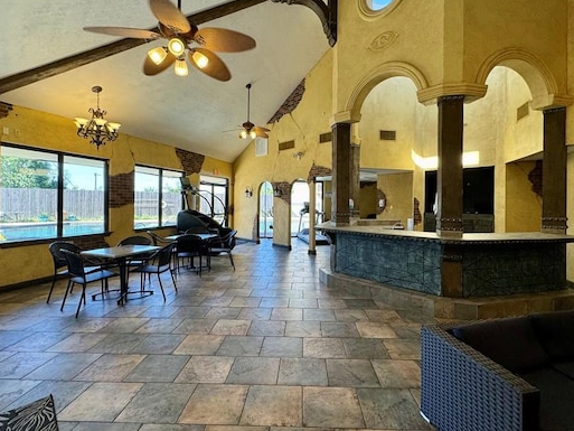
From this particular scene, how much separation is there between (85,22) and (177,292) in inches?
146

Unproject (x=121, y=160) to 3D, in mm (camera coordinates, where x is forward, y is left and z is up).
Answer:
(6992, 3622, 1224)

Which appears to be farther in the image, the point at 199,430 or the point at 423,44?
the point at 423,44

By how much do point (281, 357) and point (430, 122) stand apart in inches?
308

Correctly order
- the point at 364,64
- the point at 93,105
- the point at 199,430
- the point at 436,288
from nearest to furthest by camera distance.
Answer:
1. the point at 199,430
2. the point at 436,288
3. the point at 364,64
4. the point at 93,105

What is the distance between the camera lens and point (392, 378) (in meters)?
2.46

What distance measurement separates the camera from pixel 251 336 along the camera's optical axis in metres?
3.29

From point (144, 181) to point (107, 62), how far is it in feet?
10.9

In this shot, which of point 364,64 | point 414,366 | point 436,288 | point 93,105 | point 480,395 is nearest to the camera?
point 480,395

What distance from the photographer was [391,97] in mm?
8489

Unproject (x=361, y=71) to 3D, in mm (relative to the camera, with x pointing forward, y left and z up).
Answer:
(4780, -1188, 2276)

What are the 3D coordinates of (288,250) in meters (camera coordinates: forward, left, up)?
(9.35, -0.06, -1.01)

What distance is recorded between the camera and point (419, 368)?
2.61 meters

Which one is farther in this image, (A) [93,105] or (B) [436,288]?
(A) [93,105]

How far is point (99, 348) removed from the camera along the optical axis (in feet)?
10.0

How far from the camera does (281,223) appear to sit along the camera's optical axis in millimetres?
9798

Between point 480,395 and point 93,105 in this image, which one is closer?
point 480,395

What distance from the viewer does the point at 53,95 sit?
5.17 metres

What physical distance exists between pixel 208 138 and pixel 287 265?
437cm

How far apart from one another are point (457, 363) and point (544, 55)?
14.8 ft

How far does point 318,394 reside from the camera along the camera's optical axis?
2.28 meters

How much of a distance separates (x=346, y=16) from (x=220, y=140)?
5.29 m

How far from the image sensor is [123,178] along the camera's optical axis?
7.05m
